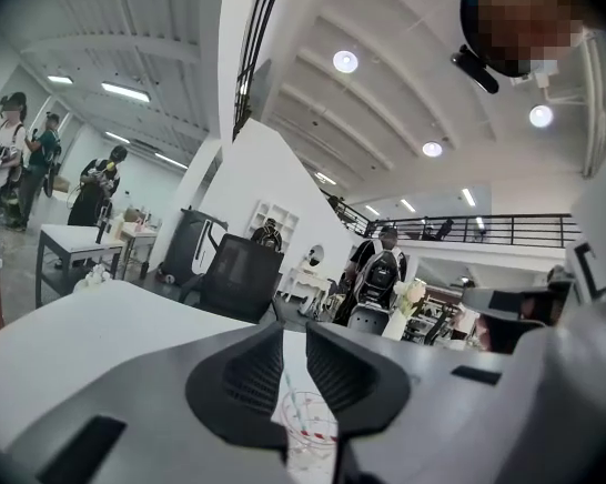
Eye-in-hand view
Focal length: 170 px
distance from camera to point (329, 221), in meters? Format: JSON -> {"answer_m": 4.78}
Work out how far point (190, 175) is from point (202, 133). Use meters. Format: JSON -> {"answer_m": 1.24}
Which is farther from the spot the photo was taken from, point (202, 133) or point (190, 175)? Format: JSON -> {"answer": "point (202, 133)"}
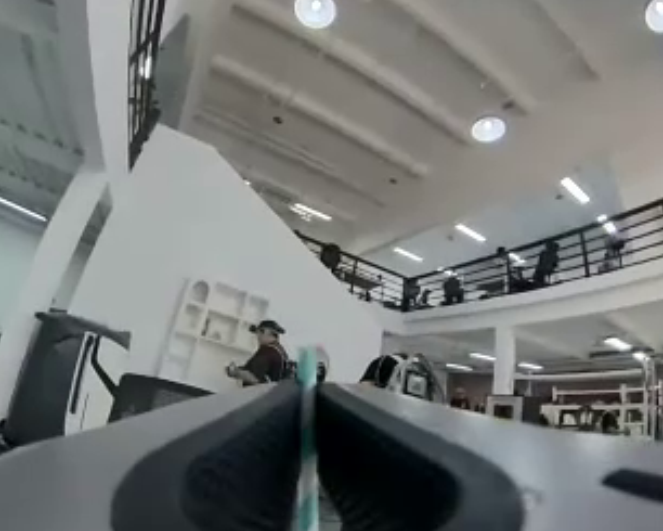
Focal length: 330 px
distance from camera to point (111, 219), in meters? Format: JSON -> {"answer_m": 3.47}
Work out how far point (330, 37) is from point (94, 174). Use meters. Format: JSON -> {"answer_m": 4.87}
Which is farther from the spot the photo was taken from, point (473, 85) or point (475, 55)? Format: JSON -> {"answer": "point (473, 85)"}
